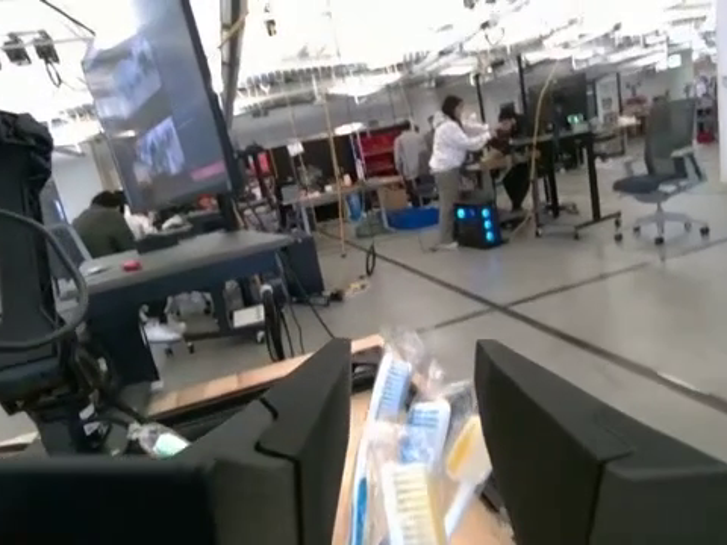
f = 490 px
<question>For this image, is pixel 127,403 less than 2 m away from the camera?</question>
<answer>yes</answer>
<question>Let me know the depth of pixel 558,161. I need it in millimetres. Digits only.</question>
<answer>4807</answer>
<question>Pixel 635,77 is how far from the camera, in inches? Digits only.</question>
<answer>203.3</answer>
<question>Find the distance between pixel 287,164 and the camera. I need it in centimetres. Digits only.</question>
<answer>549.7</answer>
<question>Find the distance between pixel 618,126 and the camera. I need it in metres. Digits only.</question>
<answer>4.760</answer>
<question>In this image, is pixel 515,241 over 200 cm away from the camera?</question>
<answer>yes</answer>
